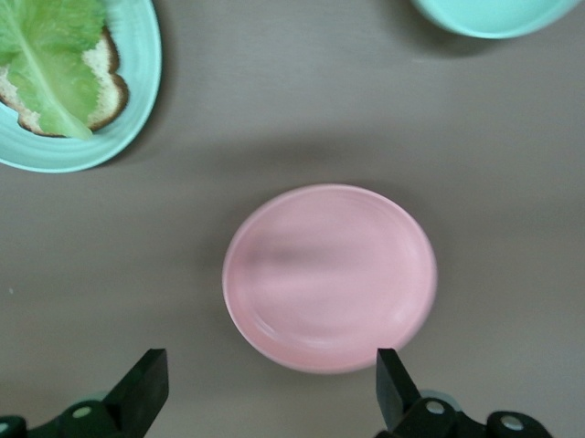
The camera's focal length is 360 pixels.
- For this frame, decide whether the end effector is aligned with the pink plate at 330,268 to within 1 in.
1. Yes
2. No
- 2
